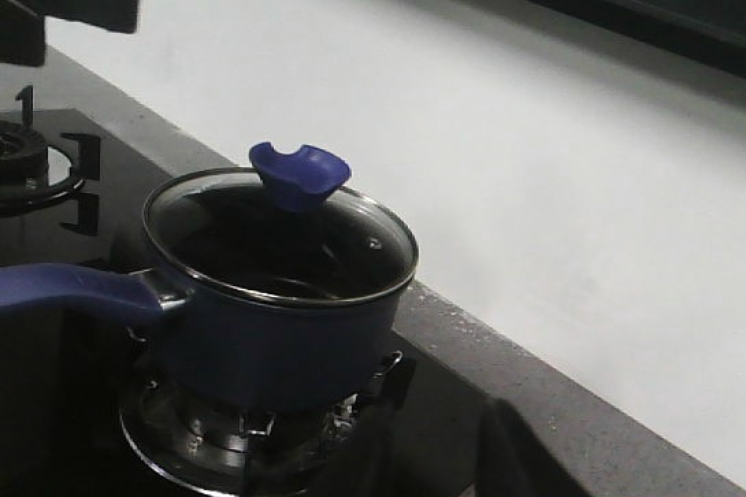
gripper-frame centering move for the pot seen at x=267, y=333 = Left 94 mm, down 89 mm.
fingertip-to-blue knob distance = 303 mm.
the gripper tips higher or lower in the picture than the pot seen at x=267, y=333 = Lower.
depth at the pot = 362 mm.
